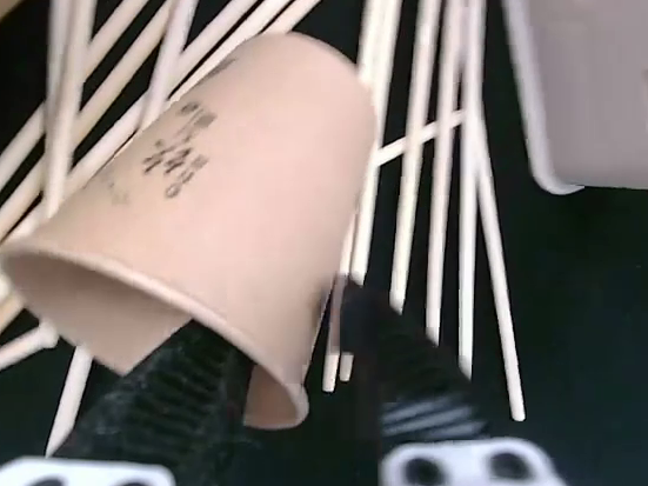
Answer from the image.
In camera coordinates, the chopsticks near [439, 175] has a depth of 21 cm.
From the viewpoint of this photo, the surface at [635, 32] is 17 cm away.
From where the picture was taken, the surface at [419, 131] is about 21 cm away.
